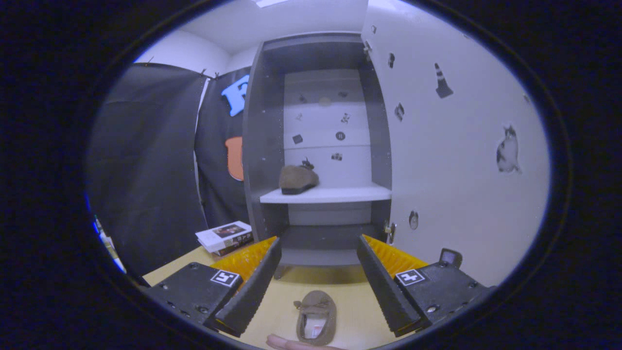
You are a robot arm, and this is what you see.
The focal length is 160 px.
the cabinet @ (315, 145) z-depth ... 552 millimeters
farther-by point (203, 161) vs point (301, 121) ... 225 millimeters
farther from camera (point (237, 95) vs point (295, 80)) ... Point (237, 95)
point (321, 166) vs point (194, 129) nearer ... Point (321, 166)
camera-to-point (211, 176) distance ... 776 millimeters
